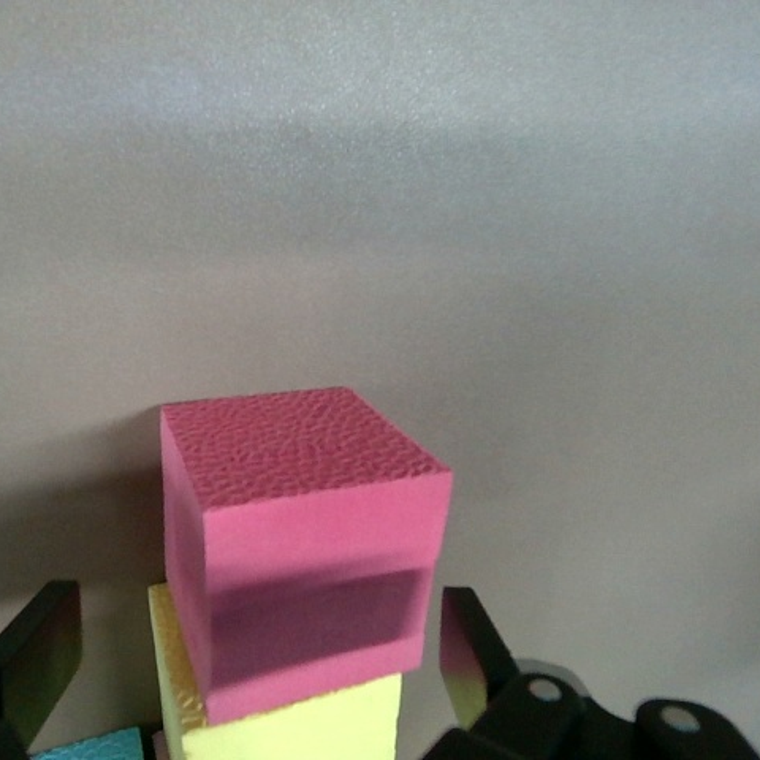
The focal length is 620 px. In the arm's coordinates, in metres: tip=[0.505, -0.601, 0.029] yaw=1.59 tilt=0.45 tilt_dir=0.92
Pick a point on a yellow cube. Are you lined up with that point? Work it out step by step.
Yellow cube: at (281, 721)
Going straight down, the gripper lands at: (262, 618)
Error right in the picture ≈ -0.001 m
Error up in the picture ≈ -0.020 m
Picture right, in the arm's axes = (cos(yaw), sin(yaw)) = (cos(1.59), sin(1.59)) = (-0.019, 1.000)
Picture up, in the arm's axes = (-sin(yaw), cos(yaw)) = (-1.000, -0.019)
Move = error right × picture right + error up × picture up = -0.001 × (-0.019, 1.000) + (-0.020) × (-1.000, -0.019) = (0.020, -0.001) m
Target = tip + move = (0.505, -0.601) + (0.020, -0.001) = (0.525, -0.602) m
Length of the move = √(0.020² + (-0.001)²) = 0.02002 m
Lined up (within 0.02 m)? 0.02002 ≥ 0.02, so no
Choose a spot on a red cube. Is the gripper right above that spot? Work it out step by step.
Red cube: at (300, 547)
Going straight down, the gripper lands at: (262, 618)
Error right in the picture ≈ 0.003 m
Error up in the picture ≈ 0.038 m
Picture right, in the arm's axes = (cos(yaw), sin(yaw)) = (cos(1.59), sin(1.59)) = (-0.019, 1.000)
Picture up, in the arm's axes = (-sin(yaw), cos(yaw)) = (-1.000, -0.019)
Move = error right × picture right + error up × picture up = 0.003 × (-0.019, 1.000) + 0.038 × (-1.000, -0.019) = (-0.038, 0.002) m
Target = tip + move = (0.505, -0.601) + (-0.038, 0.002) = (0.467, -0.599) m
Length of the move = √((-0.038)² + 0.002²) = 0.038 m
Lined up (within 0.02 m)? 0.038 ≥ 0.02, so no
